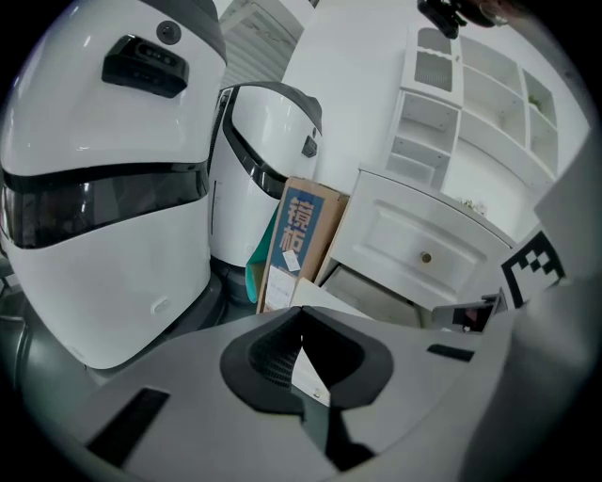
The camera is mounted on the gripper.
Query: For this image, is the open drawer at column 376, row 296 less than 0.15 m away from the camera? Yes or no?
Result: No
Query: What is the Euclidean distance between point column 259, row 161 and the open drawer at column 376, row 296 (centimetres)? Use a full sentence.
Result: distance from point column 259, row 161 to the open drawer at column 376, row 296 is roughly 56.4 cm
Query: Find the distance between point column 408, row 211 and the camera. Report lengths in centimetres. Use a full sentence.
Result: From where the picture was taken, point column 408, row 211 is about 23.9 cm away.
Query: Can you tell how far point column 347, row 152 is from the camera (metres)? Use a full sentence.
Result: Along the camera's viewing axis, point column 347, row 152 is 0.786 m out.
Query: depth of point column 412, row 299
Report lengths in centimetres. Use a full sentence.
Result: The range from the camera to point column 412, row 299 is 26.4 cm.
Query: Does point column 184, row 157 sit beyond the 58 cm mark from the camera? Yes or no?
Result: No
